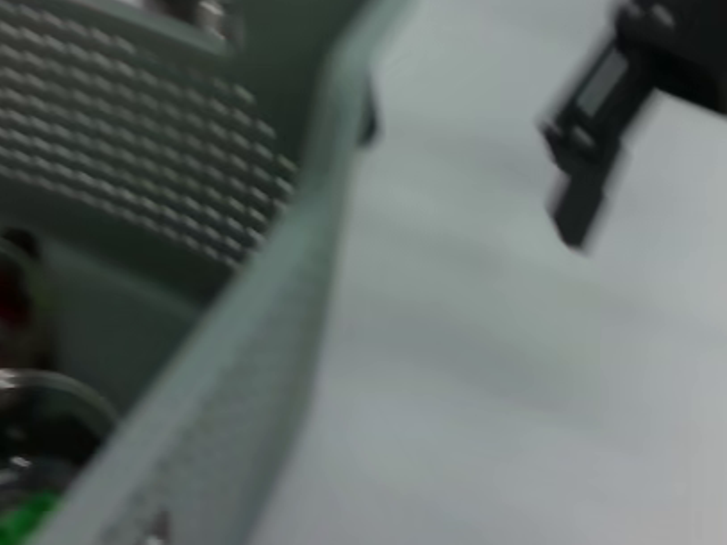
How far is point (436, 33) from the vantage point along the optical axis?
2.027 ft

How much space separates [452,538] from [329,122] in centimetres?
18.3

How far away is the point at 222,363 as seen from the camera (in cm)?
24.0

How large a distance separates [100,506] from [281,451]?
161mm

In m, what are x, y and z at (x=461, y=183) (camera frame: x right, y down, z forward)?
(0.047, -0.043, 0.527)

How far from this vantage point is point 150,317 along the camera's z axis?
1.459 feet

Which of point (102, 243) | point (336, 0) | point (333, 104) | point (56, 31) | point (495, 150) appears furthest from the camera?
point (495, 150)

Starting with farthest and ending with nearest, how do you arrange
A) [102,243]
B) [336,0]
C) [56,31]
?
[102,243] > [56,31] > [336,0]

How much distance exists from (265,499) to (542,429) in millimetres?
119

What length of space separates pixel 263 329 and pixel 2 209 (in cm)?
21.9

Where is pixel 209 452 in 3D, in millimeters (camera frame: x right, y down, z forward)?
(-40, 47, 282)

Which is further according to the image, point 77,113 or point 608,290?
point 608,290

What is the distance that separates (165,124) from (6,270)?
0.08 metres

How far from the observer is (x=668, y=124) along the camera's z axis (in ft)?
1.89

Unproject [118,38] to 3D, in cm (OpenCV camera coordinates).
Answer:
(-8.7, -8.4, 38.7)

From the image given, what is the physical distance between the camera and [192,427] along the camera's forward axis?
0.847ft

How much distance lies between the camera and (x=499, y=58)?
0.61m

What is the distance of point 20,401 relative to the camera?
0.37m

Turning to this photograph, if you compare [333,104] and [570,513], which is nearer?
[333,104]

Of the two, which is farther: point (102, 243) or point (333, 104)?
point (102, 243)

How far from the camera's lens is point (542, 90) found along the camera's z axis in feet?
1.93

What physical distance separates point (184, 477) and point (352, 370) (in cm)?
17.5

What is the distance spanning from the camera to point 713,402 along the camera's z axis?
446mm
